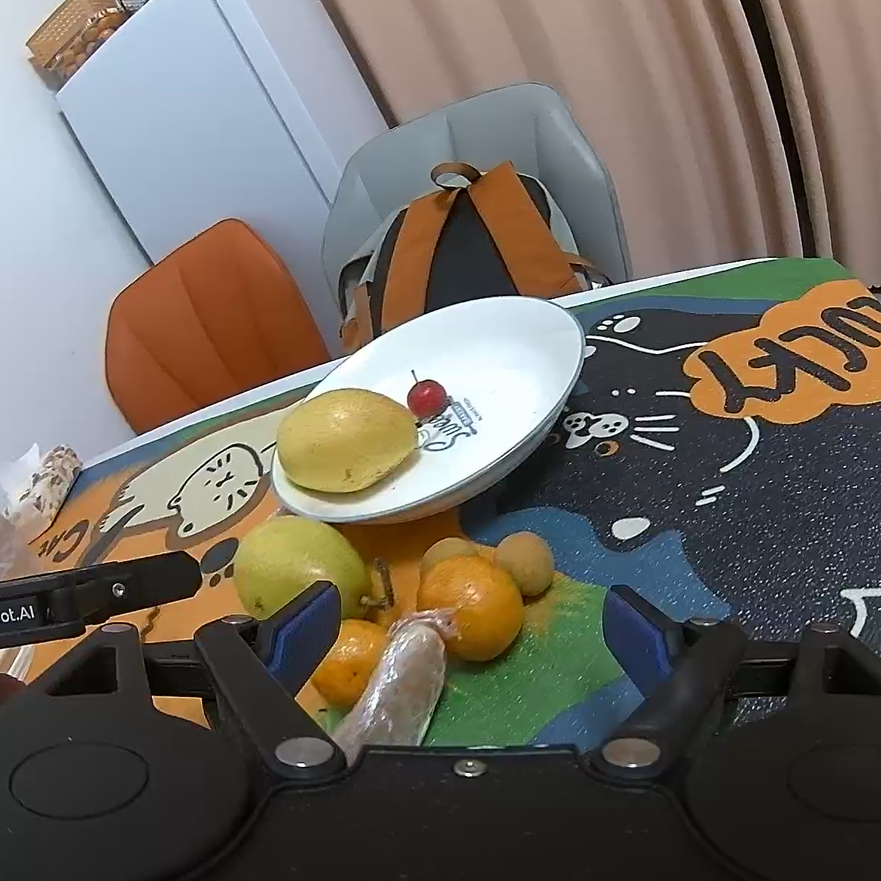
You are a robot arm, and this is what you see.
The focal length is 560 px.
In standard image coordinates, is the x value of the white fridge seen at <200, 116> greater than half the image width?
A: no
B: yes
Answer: A
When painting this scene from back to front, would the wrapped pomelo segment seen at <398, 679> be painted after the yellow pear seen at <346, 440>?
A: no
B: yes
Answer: B
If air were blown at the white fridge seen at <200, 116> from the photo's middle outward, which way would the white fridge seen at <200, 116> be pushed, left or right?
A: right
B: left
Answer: B
